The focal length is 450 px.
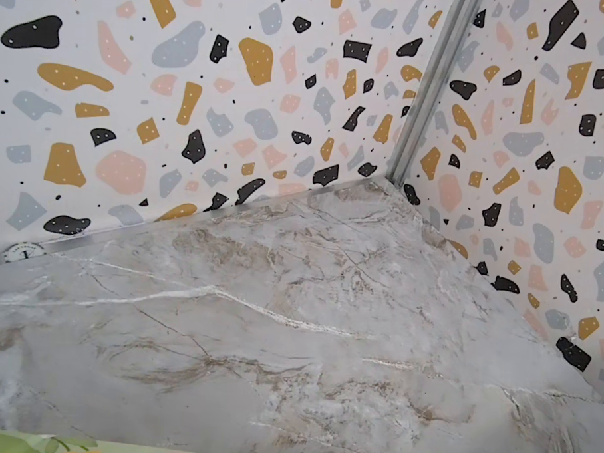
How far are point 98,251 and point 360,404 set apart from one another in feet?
1.155

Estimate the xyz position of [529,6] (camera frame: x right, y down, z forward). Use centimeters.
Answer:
(32.6, -28.5, 67.0)

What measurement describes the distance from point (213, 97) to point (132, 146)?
0.111 m

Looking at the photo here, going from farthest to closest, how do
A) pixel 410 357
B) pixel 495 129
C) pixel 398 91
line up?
1. pixel 398 91
2. pixel 495 129
3. pixel 410 357

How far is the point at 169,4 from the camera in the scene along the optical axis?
0.513 m

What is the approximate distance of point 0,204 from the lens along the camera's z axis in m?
0.528

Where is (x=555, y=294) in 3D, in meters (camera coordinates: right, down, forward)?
(0.410, 0.103, 0.678)

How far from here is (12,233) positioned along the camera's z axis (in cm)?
55.3

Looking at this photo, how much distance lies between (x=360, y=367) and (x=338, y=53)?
404 millimetres

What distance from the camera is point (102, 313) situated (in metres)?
0.497

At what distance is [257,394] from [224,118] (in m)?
0.337

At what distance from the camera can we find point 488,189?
75.3 centimetres

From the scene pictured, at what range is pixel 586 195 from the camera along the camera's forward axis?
631mm

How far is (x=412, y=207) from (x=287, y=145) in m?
0.250

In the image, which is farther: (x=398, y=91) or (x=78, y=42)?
(x=398, y=91)

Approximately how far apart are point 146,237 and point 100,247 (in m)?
0.053

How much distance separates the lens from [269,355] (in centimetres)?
50.0

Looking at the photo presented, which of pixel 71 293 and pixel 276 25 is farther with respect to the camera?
pixel 276 25

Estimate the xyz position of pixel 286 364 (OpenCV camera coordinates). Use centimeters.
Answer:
(-1.7, 14.9, 49.6)

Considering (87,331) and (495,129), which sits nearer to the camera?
(87,331)

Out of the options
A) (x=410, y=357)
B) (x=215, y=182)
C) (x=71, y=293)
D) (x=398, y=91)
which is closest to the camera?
(x=71, y=293)

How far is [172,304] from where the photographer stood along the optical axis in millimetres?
525

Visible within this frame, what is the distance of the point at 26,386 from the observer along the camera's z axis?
0.422 metres
